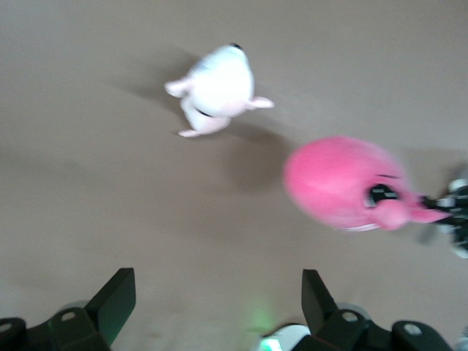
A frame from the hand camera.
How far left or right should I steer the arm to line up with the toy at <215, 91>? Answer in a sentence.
Compared with the fingertips, the toy at <215, 91> sits off to the side by 2.2 cm to the left.
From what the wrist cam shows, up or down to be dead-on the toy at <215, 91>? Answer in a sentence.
To point straight at the toy at <215, 91>, the robot's hand shifts in its camera picture up.
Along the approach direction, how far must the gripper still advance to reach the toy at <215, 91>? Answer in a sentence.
Along the tool axis, the toy at <215, 91> sits beyond the tool tip by 27.7 cm.
